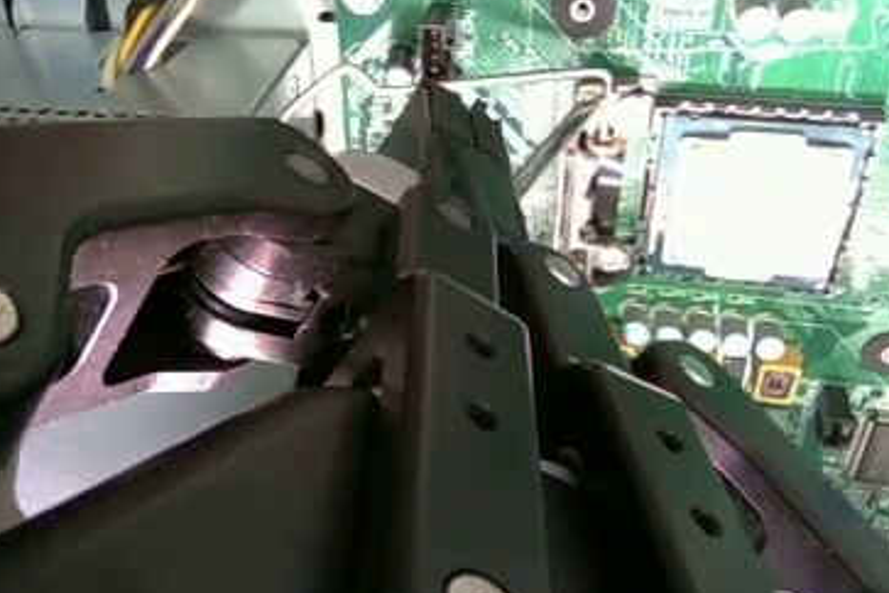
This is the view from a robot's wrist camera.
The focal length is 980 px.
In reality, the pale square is 3.9 cm wide.
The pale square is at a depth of 19.6 cm.
